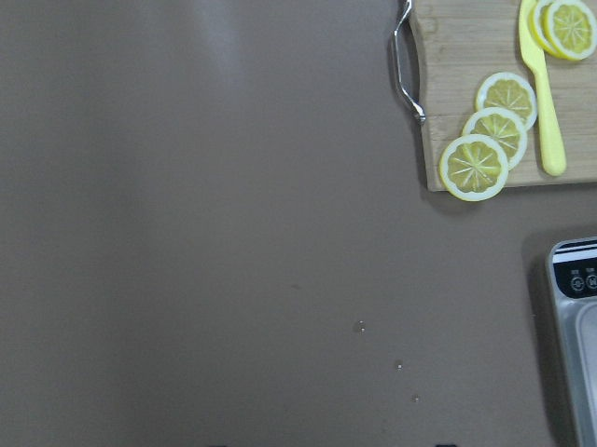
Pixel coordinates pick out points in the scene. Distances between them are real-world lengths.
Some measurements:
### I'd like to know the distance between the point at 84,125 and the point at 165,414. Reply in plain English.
The Euclidean distance from the point at 84,125 to the point at 165,414 measures 24.7 cm.

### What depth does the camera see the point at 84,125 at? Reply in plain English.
Seen from the camera, the point at 84,125 lies at a depth of 36.0 cm.

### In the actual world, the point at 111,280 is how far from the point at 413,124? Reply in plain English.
distance from the point at 111,280 to the point at 413,124 is roughly 29.3 cm

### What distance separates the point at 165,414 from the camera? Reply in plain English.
The camera sees the point at 165,414 at a depth of 34.8 cm.

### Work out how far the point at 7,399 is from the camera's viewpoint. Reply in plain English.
The point at 7,399 sits 33.6 cm from the camera.

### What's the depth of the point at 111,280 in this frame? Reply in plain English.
The z-distance from the camera to the point at 111,280 is 35.3 cm.

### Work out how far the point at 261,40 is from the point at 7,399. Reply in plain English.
The point at 261,40 and the point at 7,399 are 36.1 cm apart.

